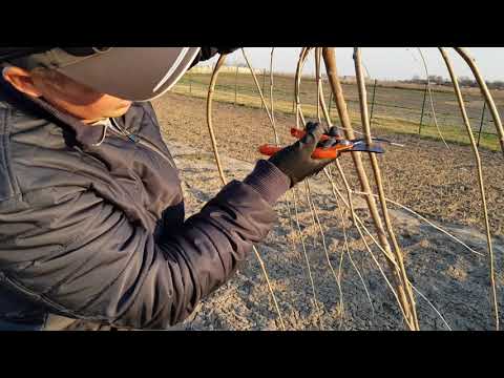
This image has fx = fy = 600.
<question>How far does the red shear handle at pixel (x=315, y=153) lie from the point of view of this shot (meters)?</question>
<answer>0.987 meters</answer>
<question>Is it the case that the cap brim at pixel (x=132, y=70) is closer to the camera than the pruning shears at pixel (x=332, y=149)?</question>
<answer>Yes</answer>
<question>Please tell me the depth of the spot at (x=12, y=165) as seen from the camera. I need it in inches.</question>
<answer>27.9 inches</answer>
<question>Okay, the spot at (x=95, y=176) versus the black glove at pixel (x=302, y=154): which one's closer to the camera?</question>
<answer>The spot at (x=95, y=176)</answer>
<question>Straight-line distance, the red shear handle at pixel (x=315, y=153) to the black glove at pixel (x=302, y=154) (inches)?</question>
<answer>1.8 inches</answer>
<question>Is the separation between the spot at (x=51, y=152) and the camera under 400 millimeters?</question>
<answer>No</answer>
